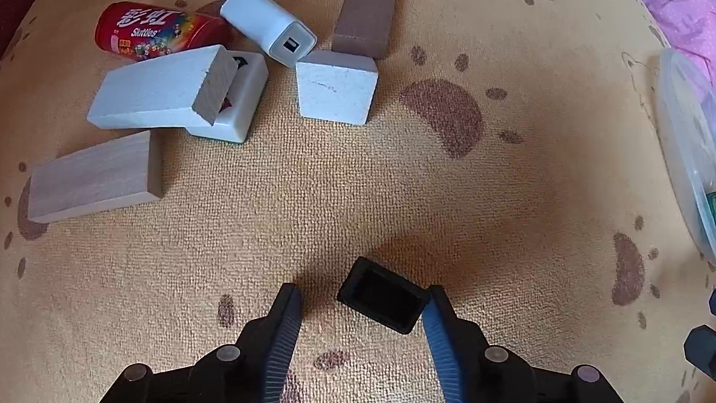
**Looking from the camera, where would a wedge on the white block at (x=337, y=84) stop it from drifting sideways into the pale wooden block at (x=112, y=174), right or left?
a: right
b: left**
b

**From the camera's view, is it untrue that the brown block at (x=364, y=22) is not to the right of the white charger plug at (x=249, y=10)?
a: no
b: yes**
b

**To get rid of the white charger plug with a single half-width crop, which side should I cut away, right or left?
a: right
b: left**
b

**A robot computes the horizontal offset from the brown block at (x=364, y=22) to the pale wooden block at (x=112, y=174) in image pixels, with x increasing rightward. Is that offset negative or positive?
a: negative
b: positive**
a

